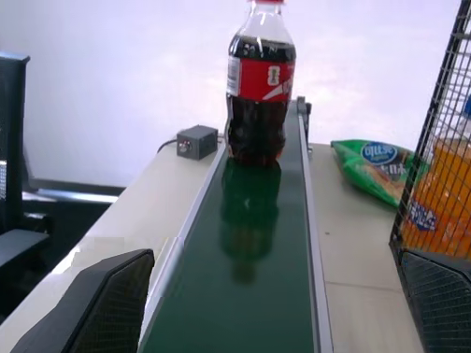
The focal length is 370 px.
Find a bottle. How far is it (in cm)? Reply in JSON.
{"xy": [261, 63], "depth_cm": 31.2}
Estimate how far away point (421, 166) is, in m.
0.333
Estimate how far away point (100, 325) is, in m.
0.068
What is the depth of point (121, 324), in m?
0.078
